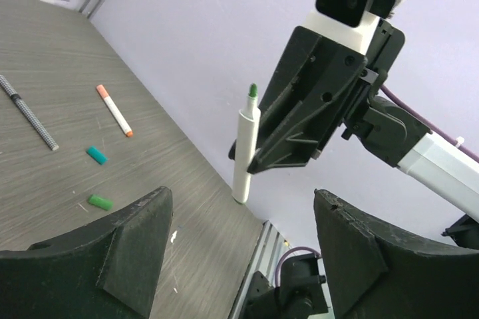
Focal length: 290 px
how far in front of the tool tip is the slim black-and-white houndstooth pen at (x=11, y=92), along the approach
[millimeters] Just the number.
243
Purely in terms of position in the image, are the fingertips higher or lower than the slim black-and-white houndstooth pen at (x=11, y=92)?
lower
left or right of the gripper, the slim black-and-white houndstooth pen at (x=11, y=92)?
left
